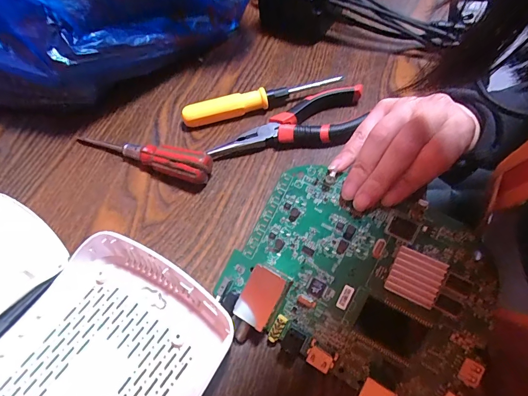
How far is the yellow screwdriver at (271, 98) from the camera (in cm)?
33.8
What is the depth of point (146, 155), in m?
0.298
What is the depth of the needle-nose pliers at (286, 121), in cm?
32.1
